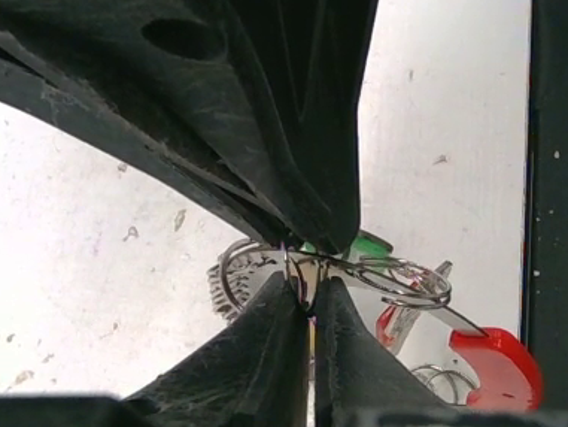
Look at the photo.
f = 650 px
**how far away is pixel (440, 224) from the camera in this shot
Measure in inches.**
Pixel (440, 224) sits about 11.0in away.

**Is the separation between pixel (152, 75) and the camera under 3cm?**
no

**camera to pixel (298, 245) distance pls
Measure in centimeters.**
I'd say 14.2cm.

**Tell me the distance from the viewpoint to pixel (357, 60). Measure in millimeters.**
The depth is 117mm.

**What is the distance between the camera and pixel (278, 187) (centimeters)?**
Its depth is about 10.2cm.

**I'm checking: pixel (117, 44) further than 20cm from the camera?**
no

